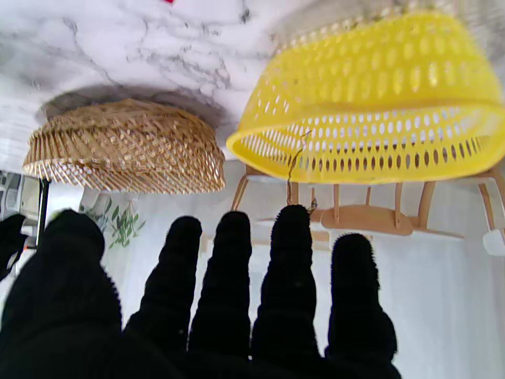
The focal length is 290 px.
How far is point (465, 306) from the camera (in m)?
0.532
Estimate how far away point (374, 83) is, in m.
0.135
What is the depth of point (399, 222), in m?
0.598
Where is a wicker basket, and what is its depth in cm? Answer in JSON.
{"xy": [130, 145], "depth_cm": 28.0}
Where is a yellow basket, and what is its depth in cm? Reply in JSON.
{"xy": [376, 109], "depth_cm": 12.9}
